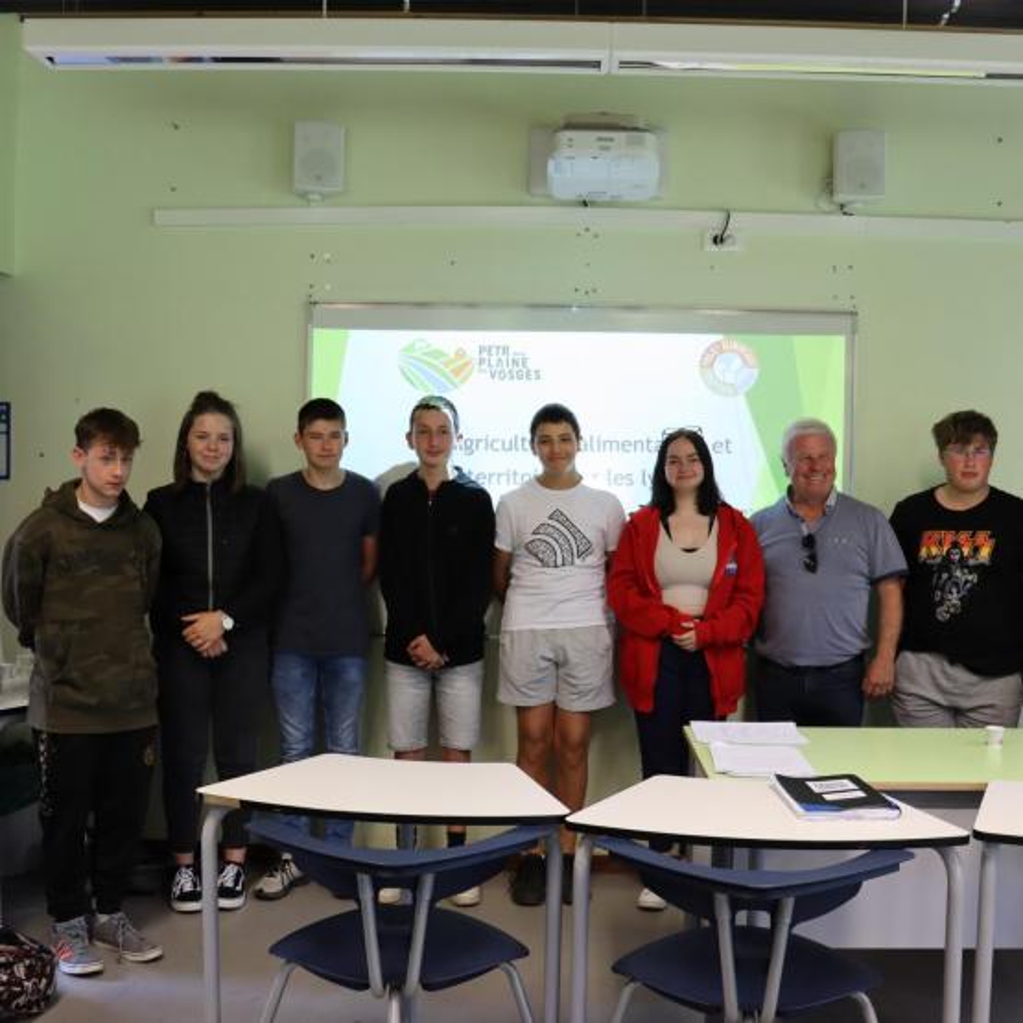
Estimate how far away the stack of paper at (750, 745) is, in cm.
263.6
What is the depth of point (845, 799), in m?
2.170
